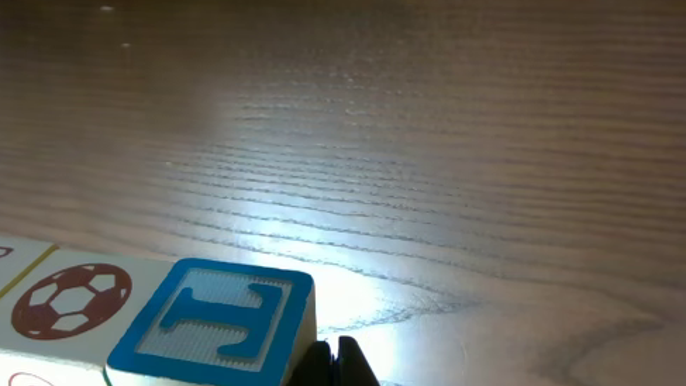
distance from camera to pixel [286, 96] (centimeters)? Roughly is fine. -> 21
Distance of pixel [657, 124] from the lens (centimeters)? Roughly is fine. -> 20
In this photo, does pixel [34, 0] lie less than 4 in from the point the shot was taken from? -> No.
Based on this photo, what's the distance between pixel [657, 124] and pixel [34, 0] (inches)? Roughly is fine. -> 11
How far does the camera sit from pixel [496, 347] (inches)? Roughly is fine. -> 9
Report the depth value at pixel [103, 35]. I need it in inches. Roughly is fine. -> 8
